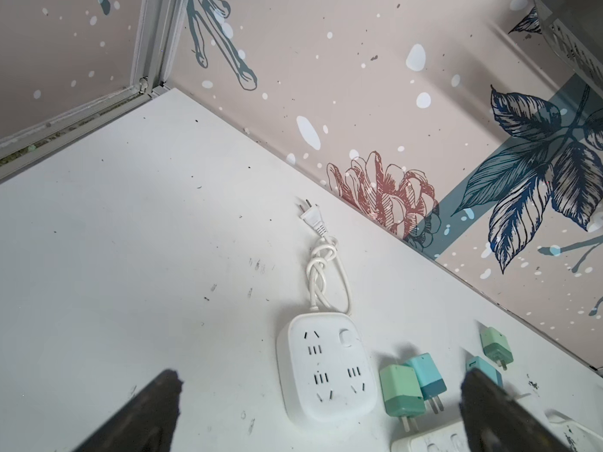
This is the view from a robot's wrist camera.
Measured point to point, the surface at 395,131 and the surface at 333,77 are 5 inches apart.
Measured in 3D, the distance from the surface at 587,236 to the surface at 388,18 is 21 inches.
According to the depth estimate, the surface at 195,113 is 18 inches from the camera.
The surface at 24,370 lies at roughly 8 inches from the camera.
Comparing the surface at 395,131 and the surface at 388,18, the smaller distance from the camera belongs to the surface at 388,18.
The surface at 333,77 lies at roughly 18 inches from the camera.
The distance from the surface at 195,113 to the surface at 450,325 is 21 inches.
